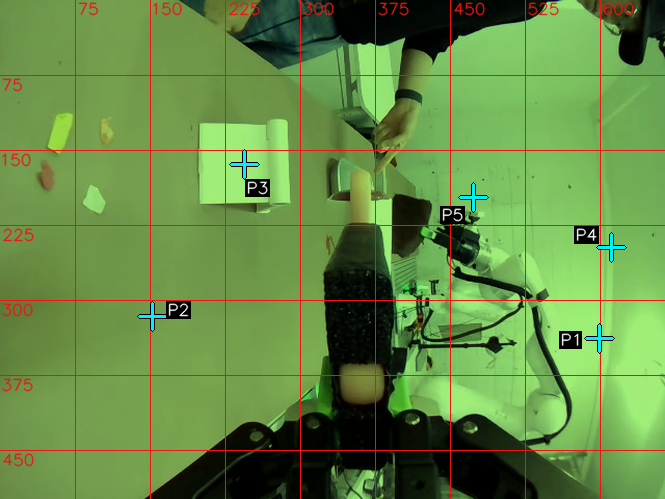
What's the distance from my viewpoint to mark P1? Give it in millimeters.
3245 mm
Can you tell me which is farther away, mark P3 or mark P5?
mark P5
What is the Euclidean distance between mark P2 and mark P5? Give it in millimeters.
3836 mm
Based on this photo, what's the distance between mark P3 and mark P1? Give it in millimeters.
4178 mm
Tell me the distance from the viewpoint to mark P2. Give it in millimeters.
357 mm
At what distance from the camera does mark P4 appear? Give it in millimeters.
3106 mm
